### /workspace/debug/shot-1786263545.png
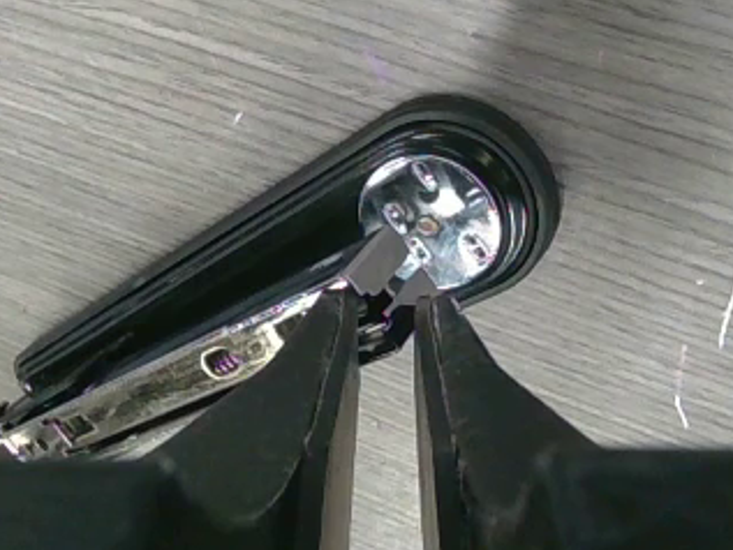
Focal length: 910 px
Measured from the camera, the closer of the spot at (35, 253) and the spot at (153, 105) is the spot at (153, 105).
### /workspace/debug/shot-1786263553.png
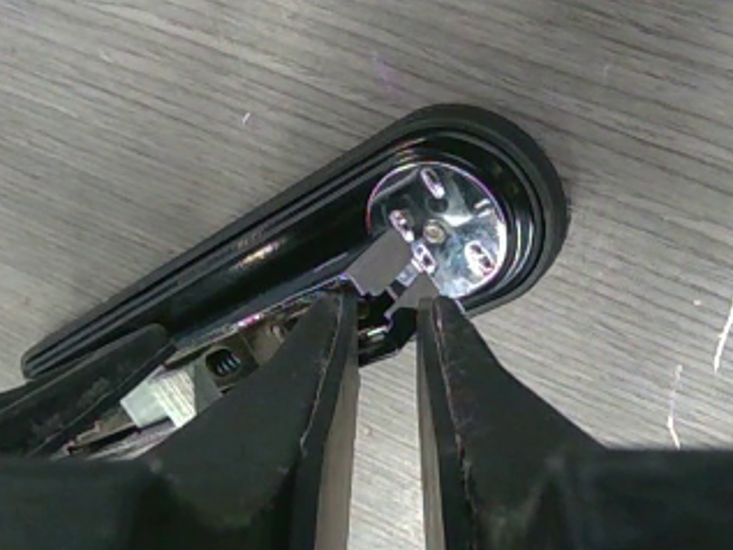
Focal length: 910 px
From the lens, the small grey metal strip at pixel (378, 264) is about 161 mm away.
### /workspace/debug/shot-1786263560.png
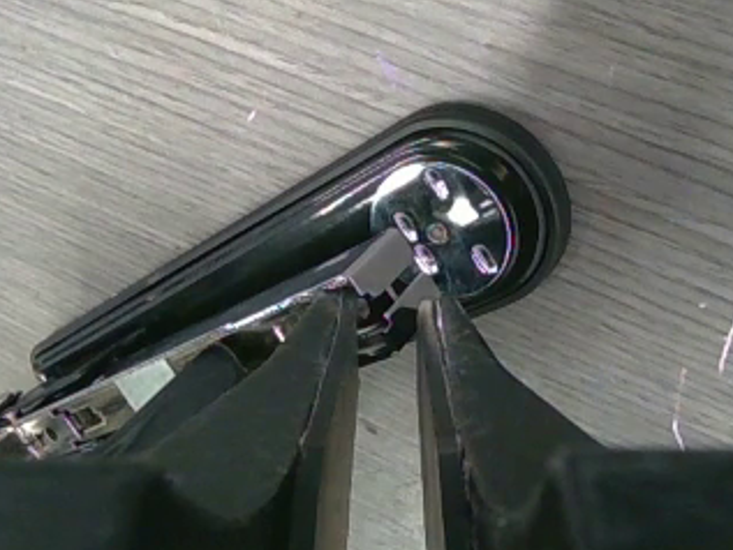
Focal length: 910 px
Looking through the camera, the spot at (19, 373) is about 268 mm away.
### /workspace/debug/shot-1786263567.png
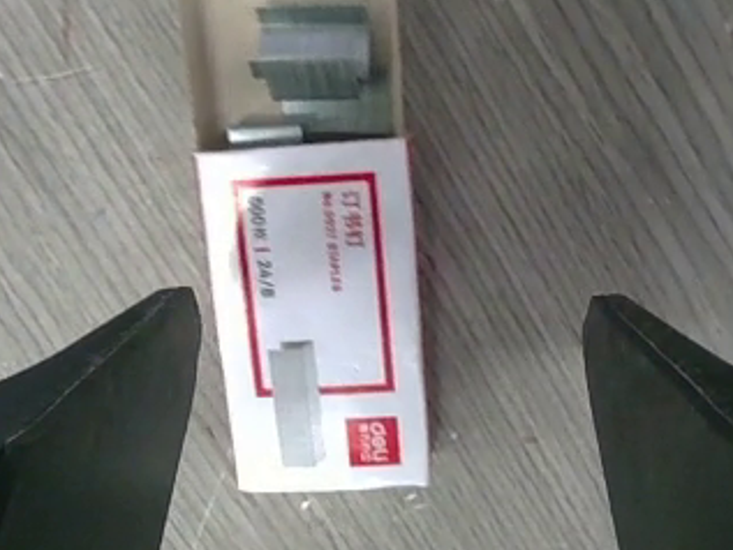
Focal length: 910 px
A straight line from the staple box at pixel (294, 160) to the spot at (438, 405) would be 60 mm long.
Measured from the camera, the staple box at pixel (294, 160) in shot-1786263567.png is 162 mm away.
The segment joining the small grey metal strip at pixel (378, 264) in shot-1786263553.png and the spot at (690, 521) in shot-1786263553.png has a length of 129 mm.
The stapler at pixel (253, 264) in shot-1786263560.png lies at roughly 197 mm from the camera.
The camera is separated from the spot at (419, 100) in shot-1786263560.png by 175 mm.
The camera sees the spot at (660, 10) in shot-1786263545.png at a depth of 149 mm.
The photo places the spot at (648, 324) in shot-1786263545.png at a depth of 179 mm.
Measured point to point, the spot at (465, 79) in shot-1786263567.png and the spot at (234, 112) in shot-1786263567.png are 44 mm apart.
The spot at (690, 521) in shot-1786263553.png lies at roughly 33 mm from the camera.
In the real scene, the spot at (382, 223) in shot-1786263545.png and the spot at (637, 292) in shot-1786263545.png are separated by 52 mm, point to point.
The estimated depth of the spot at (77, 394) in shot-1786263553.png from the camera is 148 mm.
